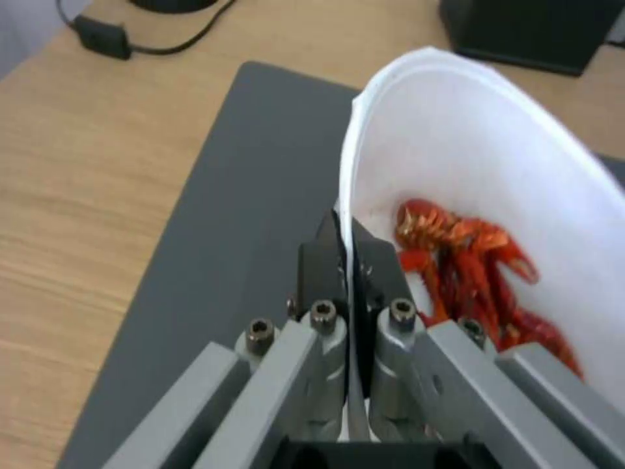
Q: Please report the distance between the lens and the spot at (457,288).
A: The spot at (457,288) sits about 8.6in away.
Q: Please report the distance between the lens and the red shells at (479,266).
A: The red shells at (479,266) sits about 8.6in away.
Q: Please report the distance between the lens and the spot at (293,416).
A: The spot at (293,416) sits about 2.9in away.
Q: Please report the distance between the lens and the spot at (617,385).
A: The spot at (617,385) sits about 6.9in away.
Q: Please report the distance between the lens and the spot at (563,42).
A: The spot at (563,42) sits about 17.2in away.
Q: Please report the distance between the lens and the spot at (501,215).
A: The spot at (501,215) sits about 9.0in away.
